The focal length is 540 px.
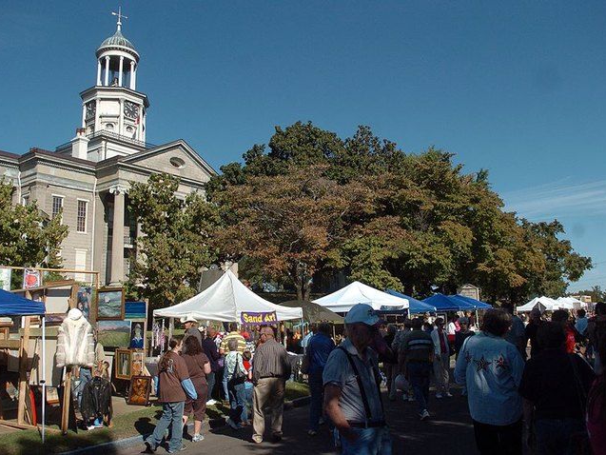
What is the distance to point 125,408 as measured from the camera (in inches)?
497

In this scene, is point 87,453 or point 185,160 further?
point 185,160

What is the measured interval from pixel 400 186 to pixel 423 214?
265 cm

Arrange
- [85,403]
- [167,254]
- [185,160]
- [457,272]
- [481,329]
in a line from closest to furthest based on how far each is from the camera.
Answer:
[481,329] < [85,403] < [167,254] < [457,272] < [185,160]

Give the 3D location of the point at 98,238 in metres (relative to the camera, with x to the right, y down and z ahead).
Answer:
(-17.62, 0.94, 46.65)

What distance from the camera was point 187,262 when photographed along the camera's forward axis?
106 feet

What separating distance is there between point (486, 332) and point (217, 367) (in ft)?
26.7

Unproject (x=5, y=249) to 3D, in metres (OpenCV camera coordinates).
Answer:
(-15.08, 1.13, 27.36)

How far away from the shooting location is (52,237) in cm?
2946

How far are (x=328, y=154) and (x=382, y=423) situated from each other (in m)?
41.4

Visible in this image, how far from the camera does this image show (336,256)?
3506 cm

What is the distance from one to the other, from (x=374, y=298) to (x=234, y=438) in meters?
11.3

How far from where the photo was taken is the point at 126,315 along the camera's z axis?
52.2 ft

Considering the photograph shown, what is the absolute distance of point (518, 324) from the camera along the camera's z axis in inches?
418

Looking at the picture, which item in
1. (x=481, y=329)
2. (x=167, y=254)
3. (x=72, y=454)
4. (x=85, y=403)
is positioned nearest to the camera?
(x=481, y=329)

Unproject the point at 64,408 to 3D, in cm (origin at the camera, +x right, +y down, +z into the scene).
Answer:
(-435, 330, 985)

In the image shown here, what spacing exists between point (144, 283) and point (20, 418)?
73.3 feet

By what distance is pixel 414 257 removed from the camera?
1453 inches

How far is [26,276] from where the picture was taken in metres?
12.3

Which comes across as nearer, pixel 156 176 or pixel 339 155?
pixel 156 176

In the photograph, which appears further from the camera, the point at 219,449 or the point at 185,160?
the point at 185,160

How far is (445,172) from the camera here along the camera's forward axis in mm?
39558

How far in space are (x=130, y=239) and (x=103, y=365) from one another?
38.8 m
